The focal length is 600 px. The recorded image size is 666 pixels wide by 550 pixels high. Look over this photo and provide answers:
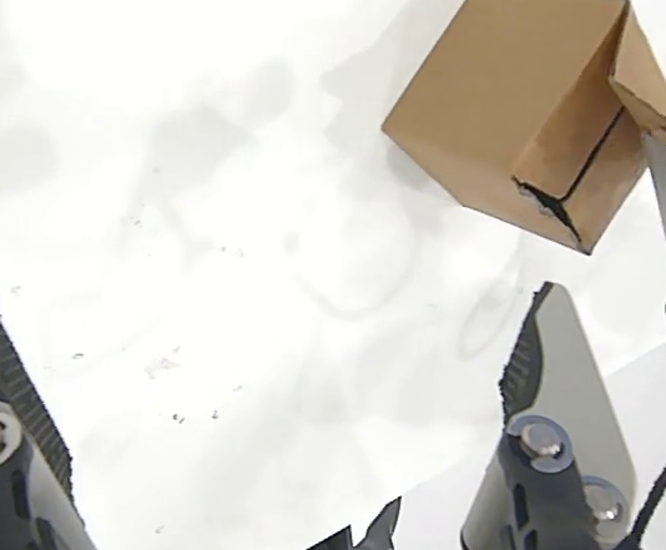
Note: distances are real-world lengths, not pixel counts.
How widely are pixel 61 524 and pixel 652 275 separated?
0.52 metres

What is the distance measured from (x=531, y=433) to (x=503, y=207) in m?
0.21

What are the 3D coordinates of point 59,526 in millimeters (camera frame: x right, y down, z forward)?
(-39, 36, 82)

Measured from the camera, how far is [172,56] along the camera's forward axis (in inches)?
8.77

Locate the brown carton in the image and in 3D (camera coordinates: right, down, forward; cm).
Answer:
(511, 117), at (7.1, -6.2, 24.2)

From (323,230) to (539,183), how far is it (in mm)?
104

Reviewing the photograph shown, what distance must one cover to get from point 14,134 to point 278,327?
15.4 cm

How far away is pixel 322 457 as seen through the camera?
371 mm

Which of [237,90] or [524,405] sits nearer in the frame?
[524,405]

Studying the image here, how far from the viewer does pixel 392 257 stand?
0.33 m

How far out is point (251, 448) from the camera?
13.14 inches

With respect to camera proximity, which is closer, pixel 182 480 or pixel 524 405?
pixel 524 405

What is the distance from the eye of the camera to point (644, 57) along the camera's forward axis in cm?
23.5

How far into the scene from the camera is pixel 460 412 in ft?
1.43

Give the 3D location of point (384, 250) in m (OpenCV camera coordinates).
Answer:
(0.028, -0.013, 0.325)

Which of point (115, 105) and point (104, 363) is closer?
point (115, 105)

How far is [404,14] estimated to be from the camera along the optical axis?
27.1 centimetres

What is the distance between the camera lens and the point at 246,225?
0.890ft
